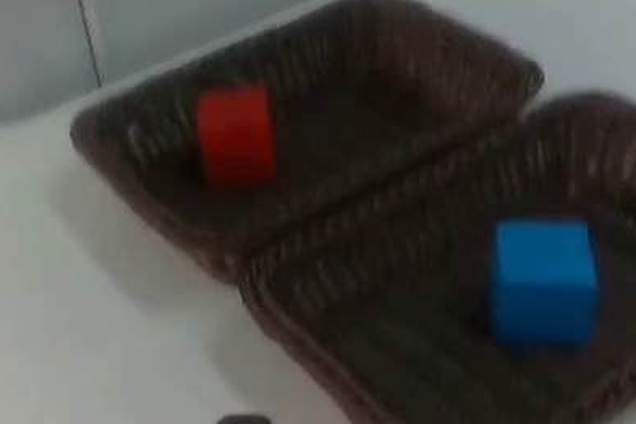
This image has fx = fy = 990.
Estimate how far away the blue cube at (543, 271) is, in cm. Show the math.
Actual size: about 6.8 cm
Edges: (542, 343), (545, 220)
Size in the image = sqrt((545 - 542)^2 + (343 - 220)^2) = 123 px
Distance from the camera = focal length * actual size / size in the image = 990 * 6.8 / 123 = 54.7 cm
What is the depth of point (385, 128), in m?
0.721
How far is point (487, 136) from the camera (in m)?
0.623
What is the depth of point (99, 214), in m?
0.711
